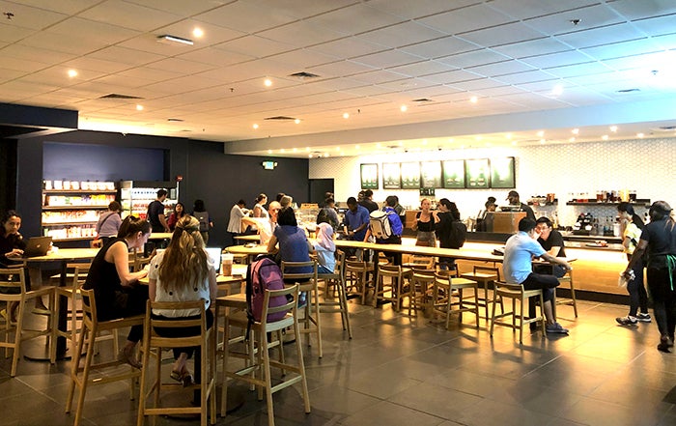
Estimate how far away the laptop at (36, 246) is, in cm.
615.6
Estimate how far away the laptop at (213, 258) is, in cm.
487.1
